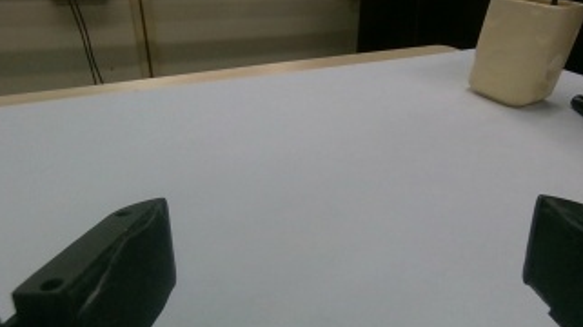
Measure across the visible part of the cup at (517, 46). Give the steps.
True span ≈ 9.5 cm
Opposite edges: (479, 35), (565, 60)
Span in the image = sqrt((565 - 479)^2 + (60 - 35)^2) = 90 px
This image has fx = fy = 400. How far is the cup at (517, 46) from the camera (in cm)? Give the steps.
Depth = focal length * true span / span in the image = 400 * 9.5 / 90 = 42.2 cm
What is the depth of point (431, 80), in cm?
50.7
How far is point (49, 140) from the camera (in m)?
0.31
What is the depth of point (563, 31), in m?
0.41
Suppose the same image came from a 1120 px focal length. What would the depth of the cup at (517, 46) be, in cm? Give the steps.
Depth = focal length * true span / span in the image = 1120 * 9.5 / 90 = 118.2 cm
